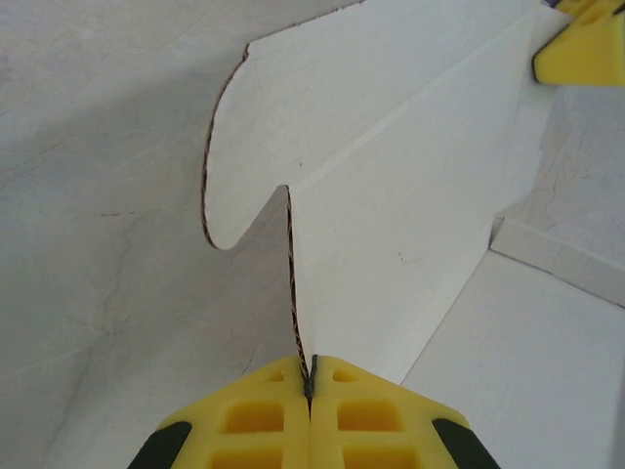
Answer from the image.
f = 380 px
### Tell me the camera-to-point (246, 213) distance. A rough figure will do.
approx. 71 mm

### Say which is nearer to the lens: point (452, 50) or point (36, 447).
point (452, 50)

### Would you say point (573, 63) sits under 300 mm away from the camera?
yes

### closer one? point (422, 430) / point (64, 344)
point (422, 430)

